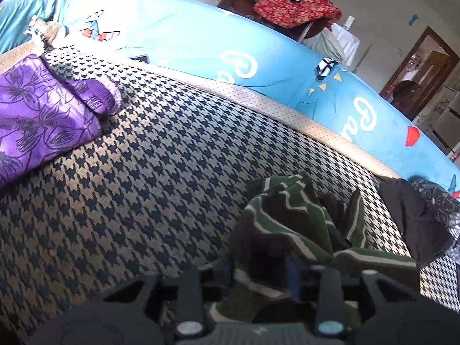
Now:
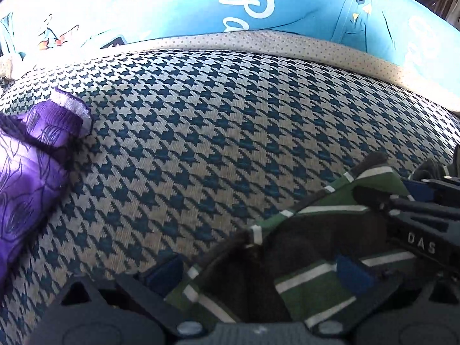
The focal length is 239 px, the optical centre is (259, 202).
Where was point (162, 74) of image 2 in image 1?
[168, 96]
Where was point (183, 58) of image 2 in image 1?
[183, 90]
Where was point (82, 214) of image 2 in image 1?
[99, 157]
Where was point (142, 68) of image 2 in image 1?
[155, 86]
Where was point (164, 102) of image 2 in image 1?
[165, 114]
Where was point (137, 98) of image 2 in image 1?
[148, 105]
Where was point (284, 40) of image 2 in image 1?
[254, 98]
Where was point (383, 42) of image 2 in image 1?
[328, 113]
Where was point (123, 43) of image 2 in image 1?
[147, 62]
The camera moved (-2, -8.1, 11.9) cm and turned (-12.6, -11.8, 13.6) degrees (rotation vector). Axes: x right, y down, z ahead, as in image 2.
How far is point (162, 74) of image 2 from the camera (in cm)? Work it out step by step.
Match in image 1: (168, 96)
Lens distortion: too large to triangulate
Depth ≈ 25.1 cm
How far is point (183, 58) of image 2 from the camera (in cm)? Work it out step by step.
Match in image 1: (183, 90)
Lens distortion: too large to triangulate
Depth ≈ 27.6 cm
